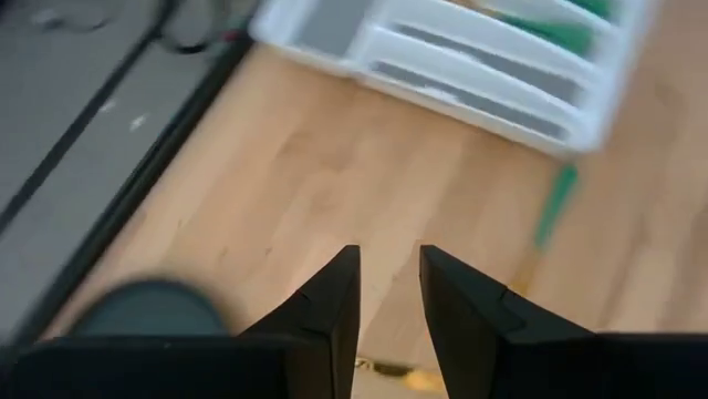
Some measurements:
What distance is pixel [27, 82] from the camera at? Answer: 157.5 centimeters.
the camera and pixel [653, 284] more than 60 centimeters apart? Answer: No.
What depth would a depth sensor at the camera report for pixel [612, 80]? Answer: 35.6 centimeters.
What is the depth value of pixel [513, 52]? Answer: 41.2 centimeters.
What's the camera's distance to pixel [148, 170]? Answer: 41.7 centimeters.
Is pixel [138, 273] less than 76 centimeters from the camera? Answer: Yes.
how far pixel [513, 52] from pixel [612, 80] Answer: 10.6 centimeters.
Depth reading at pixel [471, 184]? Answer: 38.7 centimeters.
